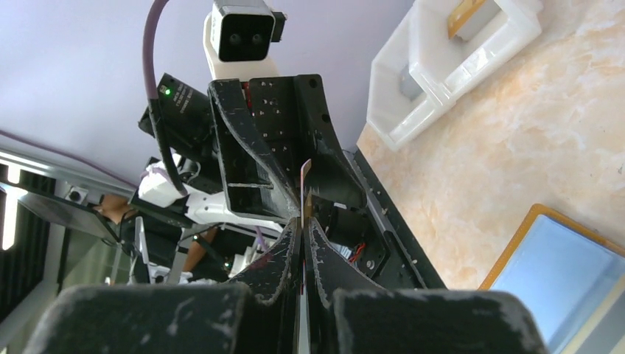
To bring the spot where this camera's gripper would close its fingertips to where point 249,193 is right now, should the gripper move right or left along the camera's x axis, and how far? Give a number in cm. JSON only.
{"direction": "left", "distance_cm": 4.4}

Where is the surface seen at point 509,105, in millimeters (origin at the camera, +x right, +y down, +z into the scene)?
(212, -80, 340)

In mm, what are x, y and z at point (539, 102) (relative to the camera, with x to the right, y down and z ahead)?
(219, -74, 305)

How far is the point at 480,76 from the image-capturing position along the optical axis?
14.24 inches

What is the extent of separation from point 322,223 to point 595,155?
345 millimetres

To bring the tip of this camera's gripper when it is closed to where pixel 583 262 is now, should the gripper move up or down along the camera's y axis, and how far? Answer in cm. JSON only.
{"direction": "down", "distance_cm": 3.7}

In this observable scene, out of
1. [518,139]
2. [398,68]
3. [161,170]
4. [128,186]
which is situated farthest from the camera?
[128,186]

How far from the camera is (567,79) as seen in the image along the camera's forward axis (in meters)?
0.28

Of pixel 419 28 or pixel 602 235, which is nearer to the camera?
pixel 602 235

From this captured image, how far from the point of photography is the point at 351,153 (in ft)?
2.59

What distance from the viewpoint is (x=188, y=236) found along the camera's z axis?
0.84m

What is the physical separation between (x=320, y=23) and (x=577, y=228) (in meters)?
0.62

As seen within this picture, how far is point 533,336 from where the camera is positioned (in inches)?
1.20

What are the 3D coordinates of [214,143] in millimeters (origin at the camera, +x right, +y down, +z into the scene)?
(-102, -37, 329)

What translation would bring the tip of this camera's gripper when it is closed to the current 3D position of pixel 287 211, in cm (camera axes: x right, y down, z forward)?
(-1.2, -0.1, 4.8)

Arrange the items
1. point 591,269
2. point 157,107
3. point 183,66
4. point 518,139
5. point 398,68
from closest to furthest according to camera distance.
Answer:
point 591,269
point 157,107
point 518,139
point 398,68
point 183,66

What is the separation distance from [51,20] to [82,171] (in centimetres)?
32.7

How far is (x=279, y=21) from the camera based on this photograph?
0.25 m

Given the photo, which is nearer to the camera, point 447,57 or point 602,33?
point 602,33

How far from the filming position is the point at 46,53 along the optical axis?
24.34 inches

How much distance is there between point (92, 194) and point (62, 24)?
0.38 metres

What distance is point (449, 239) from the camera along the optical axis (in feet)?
1.19

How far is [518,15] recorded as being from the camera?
0.31 m

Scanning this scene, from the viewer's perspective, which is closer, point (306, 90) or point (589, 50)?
point (306, 90)

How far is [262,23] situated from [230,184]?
124 mm

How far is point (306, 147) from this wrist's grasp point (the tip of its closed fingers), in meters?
0.12

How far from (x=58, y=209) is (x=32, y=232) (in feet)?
10.25
